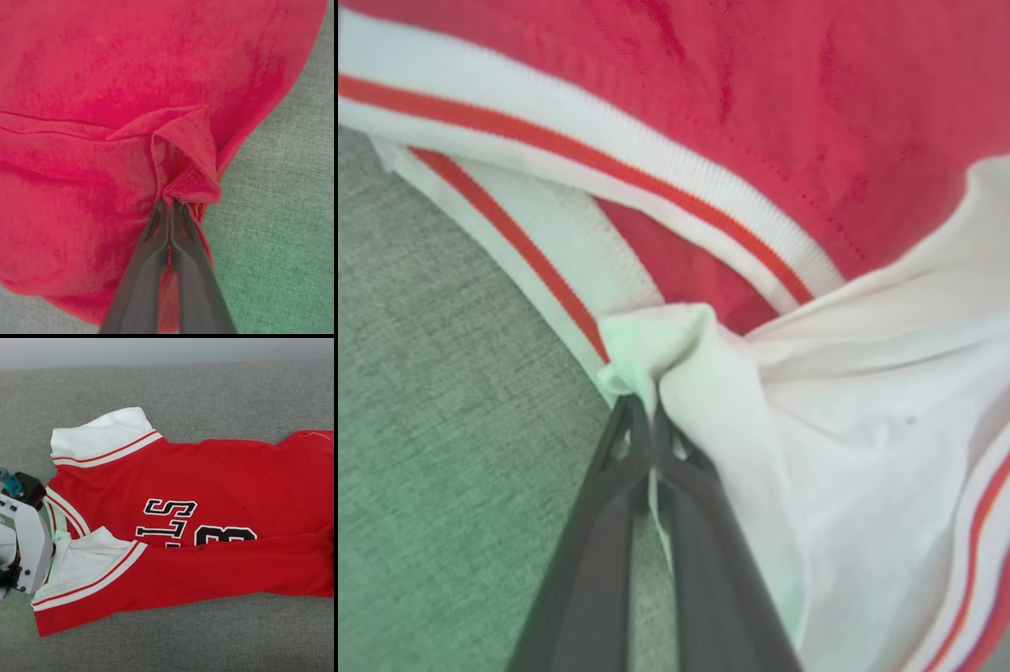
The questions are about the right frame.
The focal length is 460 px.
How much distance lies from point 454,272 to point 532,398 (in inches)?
1.36

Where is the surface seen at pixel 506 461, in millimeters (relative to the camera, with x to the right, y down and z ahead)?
(-40, 30, 109)

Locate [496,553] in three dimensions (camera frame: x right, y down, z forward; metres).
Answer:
(-0.044, 0.054, 0.112)

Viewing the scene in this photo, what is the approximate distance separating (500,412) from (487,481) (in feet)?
0.056

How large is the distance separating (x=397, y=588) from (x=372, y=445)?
0.037 meters

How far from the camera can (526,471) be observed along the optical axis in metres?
0.110

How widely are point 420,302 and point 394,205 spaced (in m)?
0.023

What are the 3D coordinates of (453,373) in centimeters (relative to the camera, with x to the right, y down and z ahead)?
(-5.2, 0.9, 10.5)

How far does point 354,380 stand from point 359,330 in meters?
0.012

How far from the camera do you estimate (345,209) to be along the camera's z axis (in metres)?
0.100

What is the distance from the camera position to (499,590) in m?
0.113

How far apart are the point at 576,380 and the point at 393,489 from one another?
0.051m

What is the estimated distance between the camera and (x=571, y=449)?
0.363ft

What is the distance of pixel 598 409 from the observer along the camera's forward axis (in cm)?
11.0

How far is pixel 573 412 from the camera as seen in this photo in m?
0.109

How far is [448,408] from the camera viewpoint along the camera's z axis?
0.106 metres

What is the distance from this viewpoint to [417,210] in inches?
3.99

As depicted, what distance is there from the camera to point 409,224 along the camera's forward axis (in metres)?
0.101
